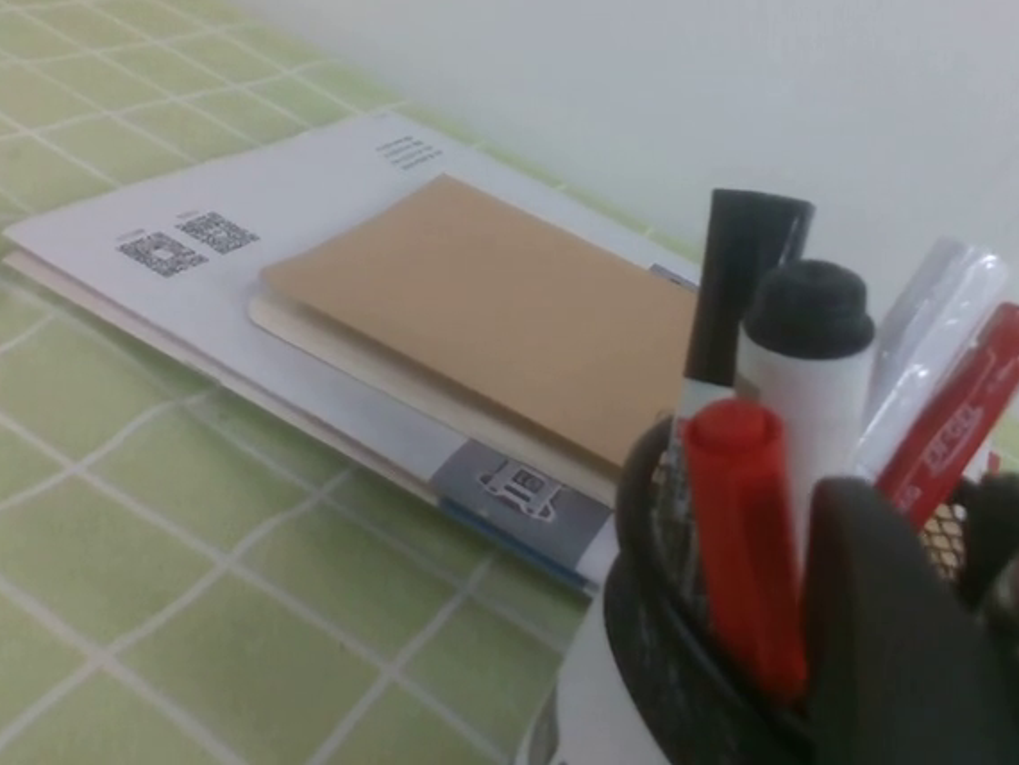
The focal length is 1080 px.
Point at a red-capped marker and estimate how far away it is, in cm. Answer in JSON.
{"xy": [739, 535], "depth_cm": 13.0}
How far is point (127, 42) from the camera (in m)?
0.492
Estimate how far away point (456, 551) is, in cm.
28.7
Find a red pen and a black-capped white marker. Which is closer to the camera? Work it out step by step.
Red pen: pixel (962, 415), depth ≈ 19.1 cm
Black-capped white marker: pixel (807, 356), depth ≈ 13.3 cm
Comparison: 13.3 < 19.1
Answer: black-capped white marker
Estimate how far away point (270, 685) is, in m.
0.236
